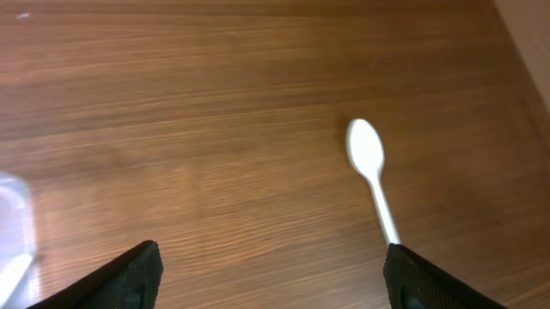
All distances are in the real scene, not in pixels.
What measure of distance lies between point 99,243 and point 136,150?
8.5 cm

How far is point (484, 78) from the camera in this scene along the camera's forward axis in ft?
1.246

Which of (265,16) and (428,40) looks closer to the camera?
(265,16)

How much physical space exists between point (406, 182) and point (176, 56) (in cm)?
28.7

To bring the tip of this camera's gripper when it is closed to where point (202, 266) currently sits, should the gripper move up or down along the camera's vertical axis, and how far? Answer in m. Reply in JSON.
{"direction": "down", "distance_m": 0.065}

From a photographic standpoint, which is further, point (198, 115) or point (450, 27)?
point (450, 27)

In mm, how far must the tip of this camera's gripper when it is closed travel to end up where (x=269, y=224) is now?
177

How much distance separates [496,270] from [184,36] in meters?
0.431

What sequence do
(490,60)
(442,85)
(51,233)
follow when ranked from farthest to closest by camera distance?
1. (490,60)
2. (442,85)
3. (51,233)

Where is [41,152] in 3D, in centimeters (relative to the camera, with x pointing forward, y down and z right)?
(24.3, -0.1, -20.3)

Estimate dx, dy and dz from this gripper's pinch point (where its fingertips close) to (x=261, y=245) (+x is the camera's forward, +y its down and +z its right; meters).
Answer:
(0.167, 0.051, -0.010)

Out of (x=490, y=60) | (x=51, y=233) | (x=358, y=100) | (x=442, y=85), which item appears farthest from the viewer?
(x=490, y=60)

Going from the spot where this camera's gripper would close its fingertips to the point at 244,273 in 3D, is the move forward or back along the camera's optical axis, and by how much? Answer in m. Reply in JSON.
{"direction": "forward", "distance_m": 0.157}

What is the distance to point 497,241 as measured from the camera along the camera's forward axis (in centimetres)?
31.7

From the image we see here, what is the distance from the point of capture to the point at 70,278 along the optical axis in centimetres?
22.4

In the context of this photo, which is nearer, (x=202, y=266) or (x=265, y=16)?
(x=202, y=266)

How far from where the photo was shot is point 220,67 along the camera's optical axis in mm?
300

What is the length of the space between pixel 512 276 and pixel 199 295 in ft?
1.114

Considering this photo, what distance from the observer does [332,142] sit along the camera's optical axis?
305mm

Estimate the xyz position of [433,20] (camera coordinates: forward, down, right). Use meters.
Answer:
(0.388, -0.188, 0.227)

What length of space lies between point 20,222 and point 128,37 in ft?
0.644

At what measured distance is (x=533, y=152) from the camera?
0.364 meters

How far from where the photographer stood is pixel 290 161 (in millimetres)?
289

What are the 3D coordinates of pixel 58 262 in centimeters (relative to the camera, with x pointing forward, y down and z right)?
(22.5, 8.9, -17.5)

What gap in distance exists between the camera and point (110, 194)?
0.807 ft

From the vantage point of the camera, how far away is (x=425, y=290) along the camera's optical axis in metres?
0.070
